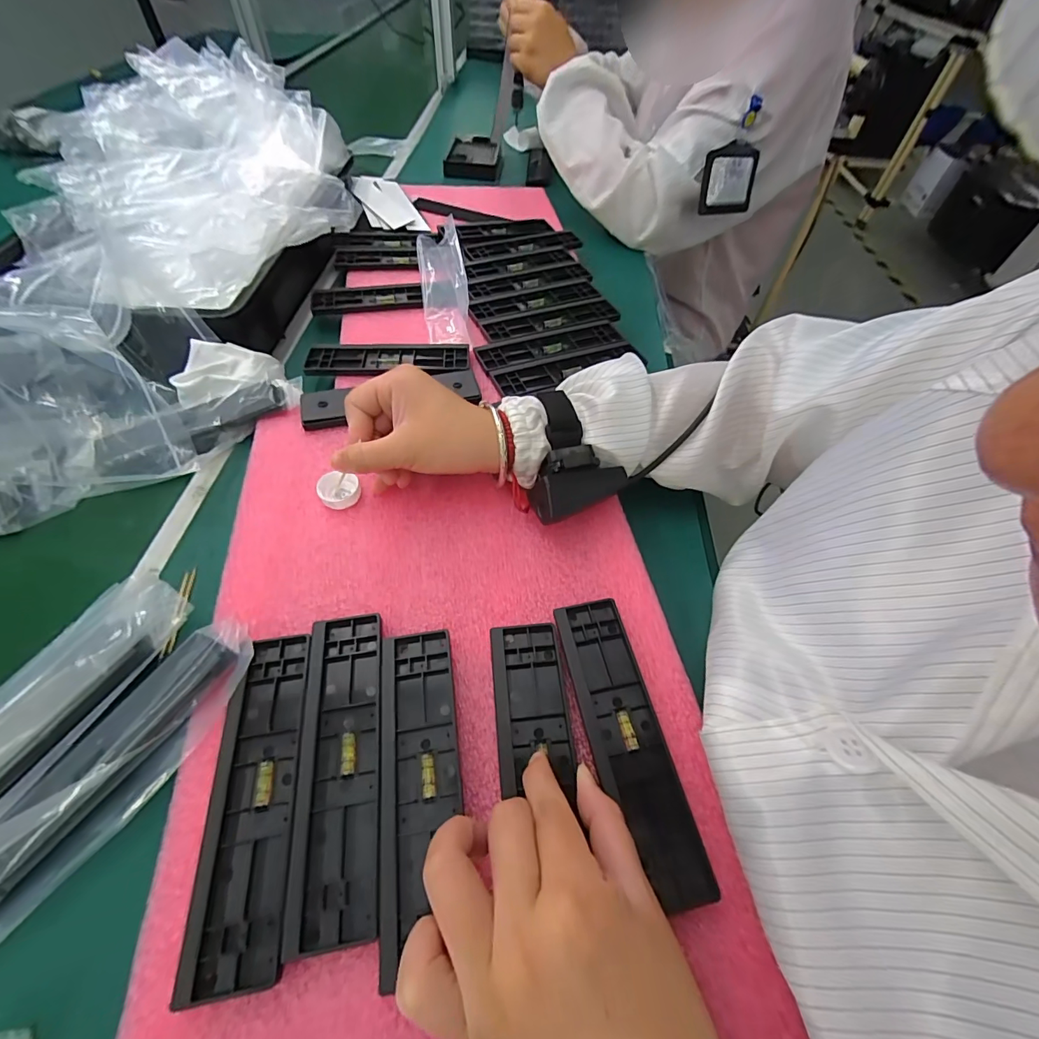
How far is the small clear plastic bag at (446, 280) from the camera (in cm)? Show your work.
Opposite edges: (448, 217), (463, 344)
Physical size ≈ 14.4 cm
Size in pixels = √((463 − 448)² + (344 − 217)²) = 128 px
Focal length ≈ 450 px
Depth = focal length × physical size ÷ size in pixels = 450 × 14.4 ÷ 128 = 50.6 cm
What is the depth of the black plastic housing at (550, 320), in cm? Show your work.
Opposite edges: (483, 330), (616, 309)
Physical size ≈ 15.2 cm
Size in pixels = √((616 − 483)² + (330 − 309)²) = 135 px
Depth = focal length × physical size ÷ size in pixels = 450 × 15.2 ÷ 135 = 50.7 cm
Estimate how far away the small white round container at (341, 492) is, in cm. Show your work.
Opposite edges: (315, 490), (361, 490)
Physical size ≈ 3.5 cm
Size in pixels = 361 − 315 = 46 px
Depth = focal length × physical size ÷ size in pixels = 450 × 3.5 ÷ 46 = 34.2 cm
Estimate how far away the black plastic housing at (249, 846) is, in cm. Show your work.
Opposite edges: (293, 636), (223, 998)
Physical size ≈ 19.6 cm
Size in pixels = √((293 − 223)² + (998 − 636)²) = 369 px
Depth = focal length × physical size ÷ size in pixels = 450 × 19.6 ÷ 369 = 23.9 cm
